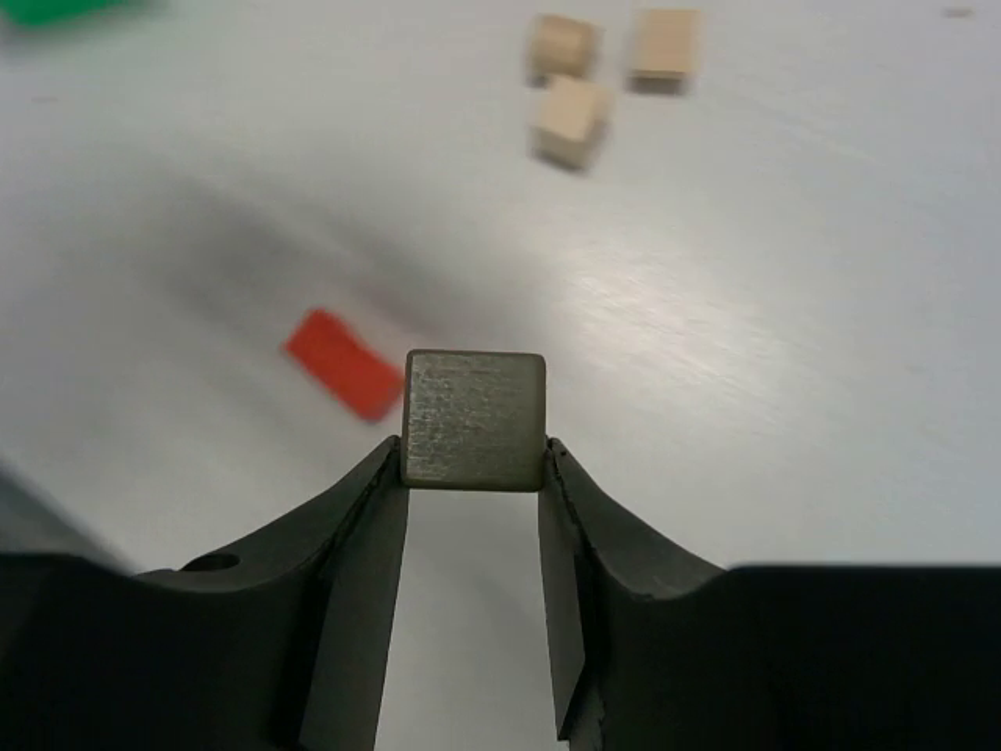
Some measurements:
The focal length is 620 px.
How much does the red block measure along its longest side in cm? Looks like 6 cm.
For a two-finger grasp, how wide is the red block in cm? I'd estimate 3 cm.
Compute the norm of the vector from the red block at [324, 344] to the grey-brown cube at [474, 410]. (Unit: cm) roughly 20 cm
